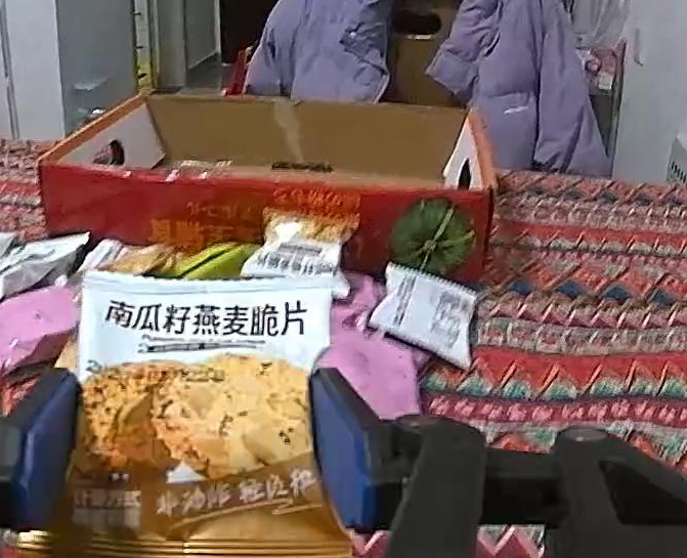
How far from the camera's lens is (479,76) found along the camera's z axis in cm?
125.8

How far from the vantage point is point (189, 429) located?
0.424 feet

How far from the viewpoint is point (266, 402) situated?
13.5 cm

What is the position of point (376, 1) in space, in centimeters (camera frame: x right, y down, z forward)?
(6.8, -47.7, 126.6)

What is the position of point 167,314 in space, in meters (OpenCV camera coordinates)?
(-0.038, 0.008, 0.164)

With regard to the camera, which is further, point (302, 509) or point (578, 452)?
point (302, 509)

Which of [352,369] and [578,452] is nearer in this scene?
[578,452]

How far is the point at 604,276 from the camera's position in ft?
1.80

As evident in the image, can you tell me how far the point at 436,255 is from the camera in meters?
0.51

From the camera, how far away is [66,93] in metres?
2.88

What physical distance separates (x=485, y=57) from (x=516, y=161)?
182 millimetres

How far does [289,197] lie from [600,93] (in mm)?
1740

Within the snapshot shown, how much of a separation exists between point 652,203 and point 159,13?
3.79 meters

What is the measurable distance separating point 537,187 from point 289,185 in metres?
0.31

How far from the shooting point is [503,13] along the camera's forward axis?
1.23 meters

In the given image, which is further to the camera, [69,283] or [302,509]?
[69,283]

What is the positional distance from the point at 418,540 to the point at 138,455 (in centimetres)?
6.8

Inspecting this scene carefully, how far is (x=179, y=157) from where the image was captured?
748 mm

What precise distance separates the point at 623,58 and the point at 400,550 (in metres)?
2.17

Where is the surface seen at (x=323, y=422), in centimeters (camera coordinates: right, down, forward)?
(-0.3, 2.4, 12.6)

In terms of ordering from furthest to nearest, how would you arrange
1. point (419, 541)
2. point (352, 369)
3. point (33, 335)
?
point (33, 335), point (352, 369), point (419, 541)

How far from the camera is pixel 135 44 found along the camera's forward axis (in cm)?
360.2

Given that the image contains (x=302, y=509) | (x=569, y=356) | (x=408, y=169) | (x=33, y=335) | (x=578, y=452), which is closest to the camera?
(x=578, y=452)
